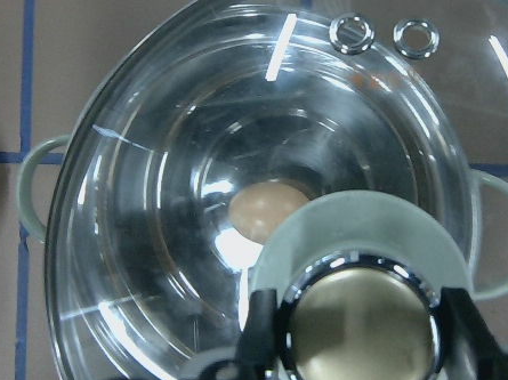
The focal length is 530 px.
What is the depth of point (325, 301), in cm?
14.5
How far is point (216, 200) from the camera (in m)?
0.245
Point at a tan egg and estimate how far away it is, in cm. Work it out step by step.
Pixel: (261, 207)
Opposite edges: (237, 230), (286, 184)
Size in the image = √((286 − 237)² + (230 − 184)²) = 67 px
Physical size ≈ 3.2 cm
Depth = focal length × physical size / size in the image = 530 × 3.2 / 67 = 25.3 cm
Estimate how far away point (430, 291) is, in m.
0.146
